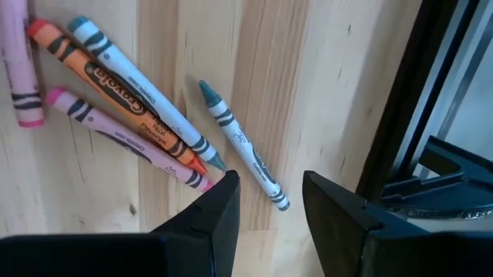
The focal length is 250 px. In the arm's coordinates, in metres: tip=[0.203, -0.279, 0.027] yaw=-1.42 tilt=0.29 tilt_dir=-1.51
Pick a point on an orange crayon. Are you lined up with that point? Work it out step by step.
Orange crayon: at (43, 31)
Spot straight below the gripper: (255, 153)
Error right in the picture: about -0.084 m
Error up in the picture: about 0.061 m
Picture right, in the arm's axes = (cos(yaw), sin(yaw)) = (cos(-1.42), sin(-1.42)) = (0.150, -0.989)
Picture up, in the arm's axes = (-sin(yaw), cos(yaw)) = (0.989, 0.150)
Move = error right * picture right + error up * picture up = -0.084 * (0.150, -0.989) + 0.061 * (0.989, 0.150) = (0.048, 0.092) m
New position = tip + move = (0.203, -0.279) + (0.048, 0.092) = (0.251, -0.187) m
Length of the move = sqrt(0.048^2 + 0.092^2) = 0.104 m
Lined up (within 0.02 m)? 0.104 >= 0.02, so no
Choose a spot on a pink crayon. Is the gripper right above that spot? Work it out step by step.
Pink crayon: at (69, 104)
Spot straight below the gripper: (255, 153)
Error right in the picture: about -0.081 m
Error up in the picture: about 0.033 m
Picture right, in the arm's axes = (cos(yaw), sin(yaw)) = (cos(-1.42), sin(-1.42)) = (0.150, -0.989)
Picture up, in the arm's axes = (-sin(yaw), cos(yaw)) = (0.989, 0.150)
Move = error right * picture right + error up * picture up = -0.081 * (0.150, -0.989) + 0.033 * (0.989, 0.150) = (0.020, 0.085) m
New position = tip + move = (0.203, -0.279) + (0.020, 0.085) = (0.223, -0.194) m
Length of the move = sqrt(0.020^2 + 0.085^2) = 0.087 m
Lined up (within 0.02 m)? 0.087 >= 0.02, so no
